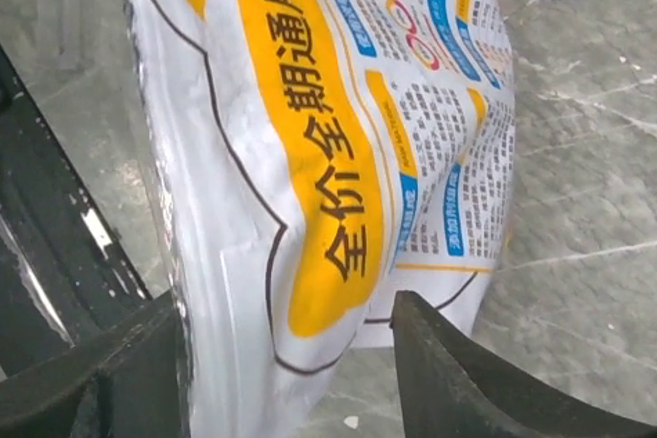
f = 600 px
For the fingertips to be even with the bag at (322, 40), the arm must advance 7.3 centimetres.
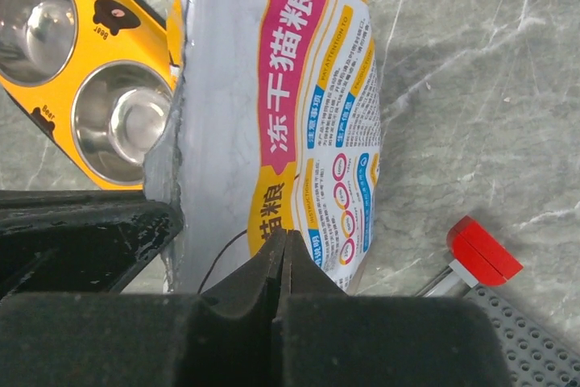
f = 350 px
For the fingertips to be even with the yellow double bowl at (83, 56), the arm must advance 29.0 centimetres.
